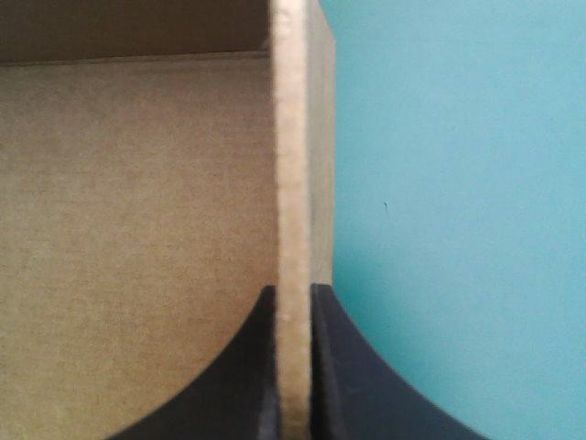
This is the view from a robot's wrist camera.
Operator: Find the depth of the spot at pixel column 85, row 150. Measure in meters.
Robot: Approximately 0.178 meters.
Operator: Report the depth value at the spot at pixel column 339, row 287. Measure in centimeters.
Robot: That's 36.9 centimeters.
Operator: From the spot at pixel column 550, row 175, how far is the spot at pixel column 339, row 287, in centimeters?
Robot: Straight line: 18.9 centimeters.
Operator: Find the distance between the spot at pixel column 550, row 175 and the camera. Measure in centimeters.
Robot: Looks like 36.0 centimeters.
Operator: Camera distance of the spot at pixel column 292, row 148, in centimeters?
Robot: 8.0 centimeters, roughly.
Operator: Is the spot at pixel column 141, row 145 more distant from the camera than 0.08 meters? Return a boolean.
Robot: True
